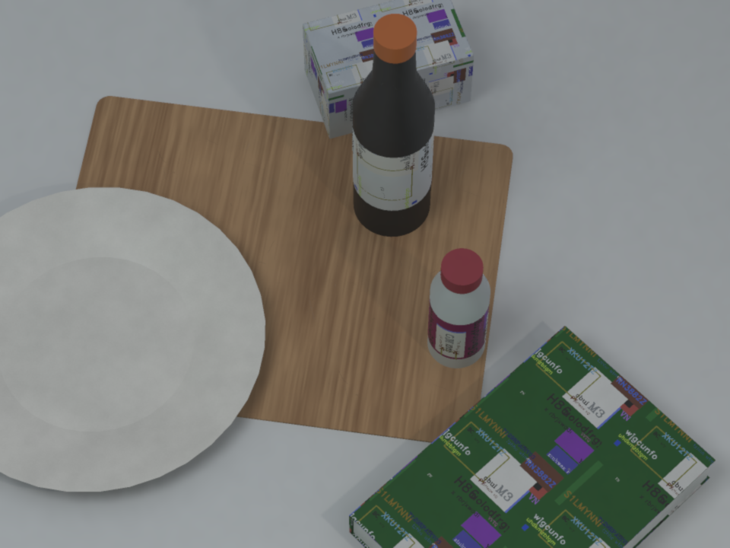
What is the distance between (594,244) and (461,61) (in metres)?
0.175

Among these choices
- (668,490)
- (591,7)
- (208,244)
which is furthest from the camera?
(591,7)

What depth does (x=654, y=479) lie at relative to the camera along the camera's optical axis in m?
1.569

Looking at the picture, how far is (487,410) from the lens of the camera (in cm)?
159.5

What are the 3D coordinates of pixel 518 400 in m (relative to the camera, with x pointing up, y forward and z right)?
(-0.092, 1.599, 0.112)

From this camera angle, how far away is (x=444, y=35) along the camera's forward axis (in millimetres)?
1712

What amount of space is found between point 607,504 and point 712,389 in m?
0.142

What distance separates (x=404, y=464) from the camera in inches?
63.38

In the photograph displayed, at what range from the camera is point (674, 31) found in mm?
1796

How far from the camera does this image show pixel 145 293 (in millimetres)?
1672

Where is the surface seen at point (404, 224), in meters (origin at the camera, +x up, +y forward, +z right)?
(0.038, 1.688, 0.031)

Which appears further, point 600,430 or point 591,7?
point 591,7

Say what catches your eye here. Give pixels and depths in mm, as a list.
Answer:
- plate [119,338]: 1654 mm

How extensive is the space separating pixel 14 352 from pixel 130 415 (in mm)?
104

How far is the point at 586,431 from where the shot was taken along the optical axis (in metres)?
1.587

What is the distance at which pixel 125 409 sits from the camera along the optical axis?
1625 millimetres

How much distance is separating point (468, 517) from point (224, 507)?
17.9cm

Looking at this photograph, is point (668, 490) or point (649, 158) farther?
point (649, 158)
